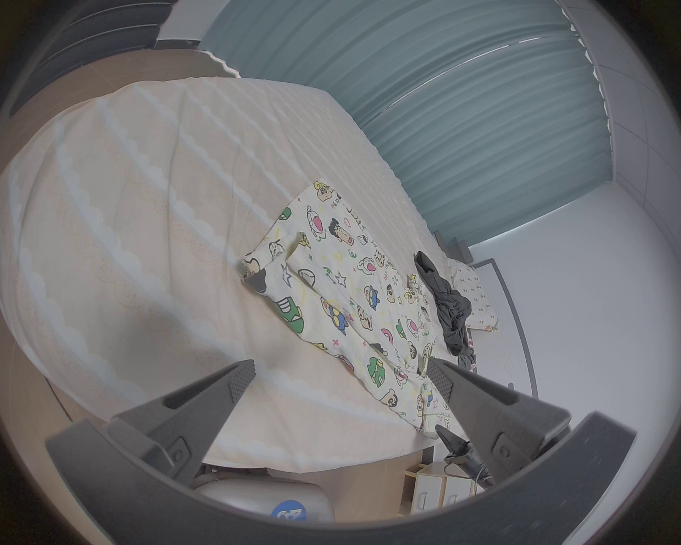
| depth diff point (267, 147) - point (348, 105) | -787 millimetres |
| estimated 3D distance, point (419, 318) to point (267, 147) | 558 millimetres |
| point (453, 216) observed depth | 1606 millimetres |
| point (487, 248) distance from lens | 1687 millimetres |
